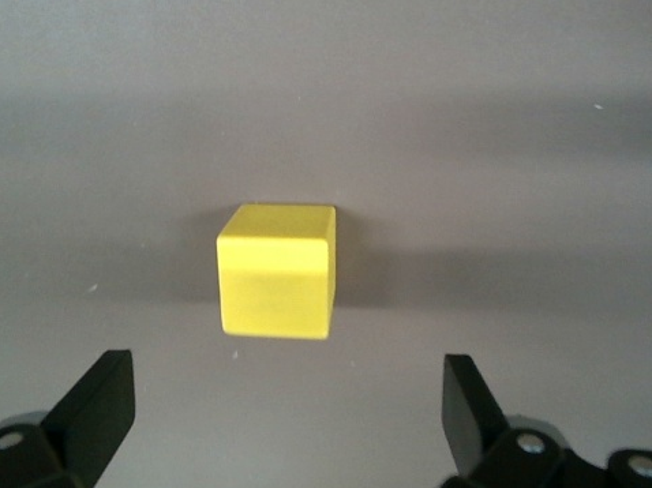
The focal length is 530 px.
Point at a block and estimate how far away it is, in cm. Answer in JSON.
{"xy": [277, 248], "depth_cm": 23.4}
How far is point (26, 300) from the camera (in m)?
0.308
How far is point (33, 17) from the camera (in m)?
0.263
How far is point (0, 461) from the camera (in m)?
0.099
